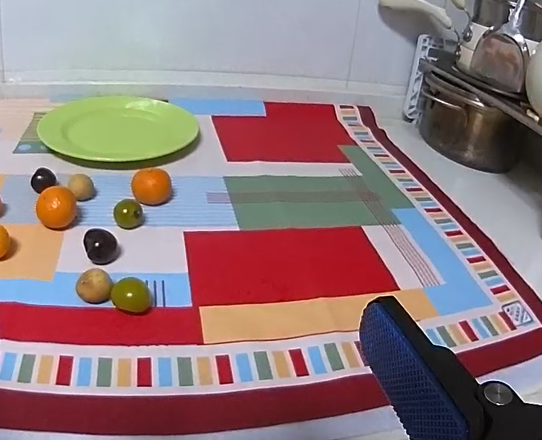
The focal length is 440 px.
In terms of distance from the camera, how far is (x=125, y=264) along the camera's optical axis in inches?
14.09

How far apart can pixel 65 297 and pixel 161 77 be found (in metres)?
0.452

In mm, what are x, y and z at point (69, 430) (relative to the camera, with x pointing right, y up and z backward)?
(-113, -131, -222)

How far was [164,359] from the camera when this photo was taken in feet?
0.937

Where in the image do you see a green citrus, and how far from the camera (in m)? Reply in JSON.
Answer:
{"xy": [127, 212], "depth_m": 0.388}

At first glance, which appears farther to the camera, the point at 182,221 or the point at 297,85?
the point at 297,85

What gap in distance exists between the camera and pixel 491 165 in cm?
64.9

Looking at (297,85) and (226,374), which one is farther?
(297,85)

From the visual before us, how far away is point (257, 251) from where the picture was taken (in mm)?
405

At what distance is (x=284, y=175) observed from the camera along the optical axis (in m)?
0.536

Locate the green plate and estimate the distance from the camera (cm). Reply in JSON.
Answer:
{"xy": [118, 129], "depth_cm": 57.3}

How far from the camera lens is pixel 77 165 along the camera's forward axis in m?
0.481

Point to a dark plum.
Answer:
(42, 180)

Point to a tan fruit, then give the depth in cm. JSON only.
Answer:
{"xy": [81, 187], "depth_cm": 41.3}

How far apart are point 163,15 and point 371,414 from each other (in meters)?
0.598

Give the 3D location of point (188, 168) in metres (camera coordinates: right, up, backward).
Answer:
(-0.098, 0.061, -0.515)

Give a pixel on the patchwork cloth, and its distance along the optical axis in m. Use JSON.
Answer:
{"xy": [287, 269], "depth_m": 0.390}

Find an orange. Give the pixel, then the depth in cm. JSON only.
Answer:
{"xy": [151, 187], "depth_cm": 42.5}

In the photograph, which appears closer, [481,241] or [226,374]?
[226,374]

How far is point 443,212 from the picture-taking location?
52.1cm

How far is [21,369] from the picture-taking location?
247 mm

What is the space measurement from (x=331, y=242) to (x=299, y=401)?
0.631 feet

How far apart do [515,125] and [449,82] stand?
13.1cm
